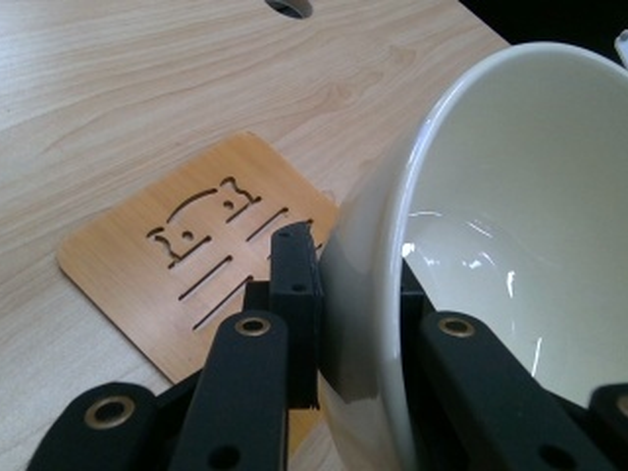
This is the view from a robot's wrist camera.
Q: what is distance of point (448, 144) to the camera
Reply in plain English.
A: 16.0 centimetres or so.
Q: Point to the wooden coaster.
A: (199, 244)
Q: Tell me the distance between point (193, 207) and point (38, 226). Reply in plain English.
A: Straight line: 7.3 centimetres.
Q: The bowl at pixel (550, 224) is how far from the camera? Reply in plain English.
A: I'd estimate 18.3 centimetres.
